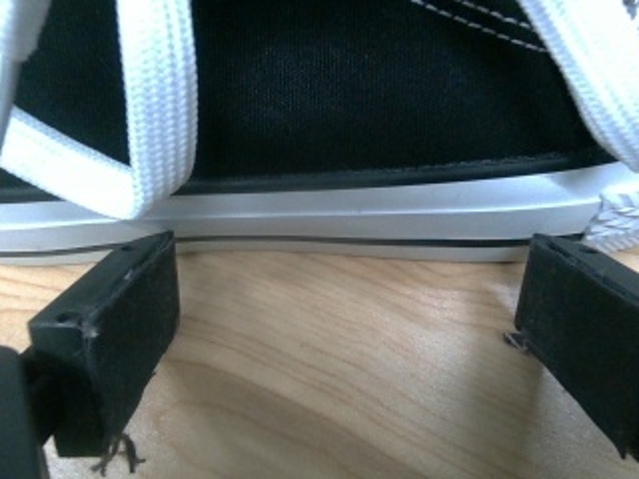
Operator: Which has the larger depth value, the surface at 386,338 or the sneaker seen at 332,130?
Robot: surface at 386,338
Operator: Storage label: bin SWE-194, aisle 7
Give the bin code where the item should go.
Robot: SWE-194
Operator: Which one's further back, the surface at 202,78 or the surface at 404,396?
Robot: surface at 404,396
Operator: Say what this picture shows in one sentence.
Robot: A close-up of the side of a black shoe with white laces and a white sole, resting on a light wood-grain surface between two dark gripper fingers.
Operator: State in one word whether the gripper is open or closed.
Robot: Open
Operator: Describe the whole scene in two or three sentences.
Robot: Part of a black fabric shoe with a white rubber sole and a thin dark stripe fills the top of the view, with white laces hanging over its side. It rests on a light brown surface with a wood grain pattern. Two black gripper fingers reach in from the lower left and lower right.
